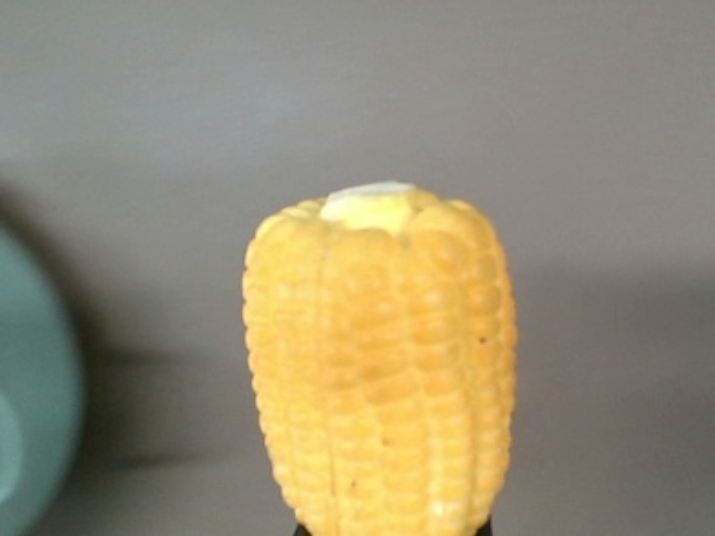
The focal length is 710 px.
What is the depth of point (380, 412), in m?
0.12
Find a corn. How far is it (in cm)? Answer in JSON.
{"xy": [378, 312], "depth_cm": 11.0}
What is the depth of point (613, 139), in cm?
38.7
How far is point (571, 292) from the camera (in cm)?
40.1
